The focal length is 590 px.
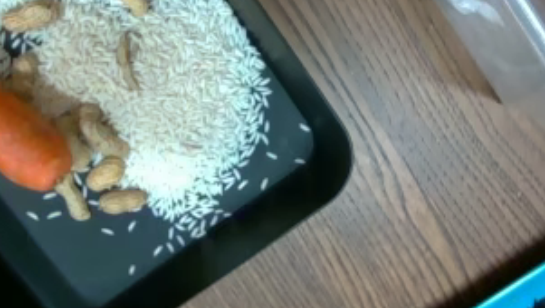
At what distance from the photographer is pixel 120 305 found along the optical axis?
1.014 feet

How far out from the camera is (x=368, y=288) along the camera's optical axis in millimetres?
328

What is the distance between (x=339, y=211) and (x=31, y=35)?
18.0 centimetres

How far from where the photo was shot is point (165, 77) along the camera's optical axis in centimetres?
28.6

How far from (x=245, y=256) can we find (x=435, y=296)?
0.116m

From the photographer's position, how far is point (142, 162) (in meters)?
0.294

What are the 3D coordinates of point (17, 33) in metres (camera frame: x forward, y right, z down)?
(0.274, -0.123, -0.058)

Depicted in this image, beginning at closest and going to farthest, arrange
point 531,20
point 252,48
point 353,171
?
point 531,20 < point 252,48 < point 353,171

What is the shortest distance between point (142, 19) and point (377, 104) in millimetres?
127

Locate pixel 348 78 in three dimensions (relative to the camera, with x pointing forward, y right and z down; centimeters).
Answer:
(30.3, 3.9, -3.9)

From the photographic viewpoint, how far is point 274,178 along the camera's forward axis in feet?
1.003

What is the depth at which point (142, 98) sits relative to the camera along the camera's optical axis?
0.286 meters

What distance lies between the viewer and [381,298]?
330 millimetres

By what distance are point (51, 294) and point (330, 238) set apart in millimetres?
149

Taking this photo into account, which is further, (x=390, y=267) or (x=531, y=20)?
(x=390, y=267)

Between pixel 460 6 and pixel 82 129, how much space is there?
7.70 inches

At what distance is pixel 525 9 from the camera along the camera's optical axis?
20.8cm

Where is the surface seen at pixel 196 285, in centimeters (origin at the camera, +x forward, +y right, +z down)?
(29.0, -3.7, 6.3)

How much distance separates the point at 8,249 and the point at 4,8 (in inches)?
4.80

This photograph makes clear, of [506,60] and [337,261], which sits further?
[337,261]

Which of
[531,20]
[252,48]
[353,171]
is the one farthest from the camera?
[353,171]

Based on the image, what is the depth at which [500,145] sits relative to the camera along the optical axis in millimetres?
320
